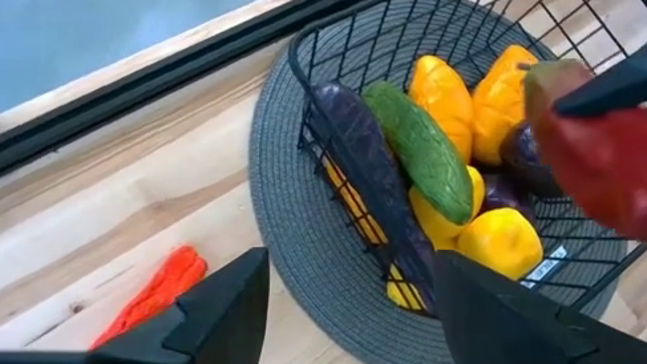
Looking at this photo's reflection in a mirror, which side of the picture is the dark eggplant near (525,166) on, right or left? Left.
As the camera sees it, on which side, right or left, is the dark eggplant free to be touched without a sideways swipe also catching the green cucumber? Right.
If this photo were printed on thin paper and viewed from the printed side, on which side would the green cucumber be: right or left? Right.
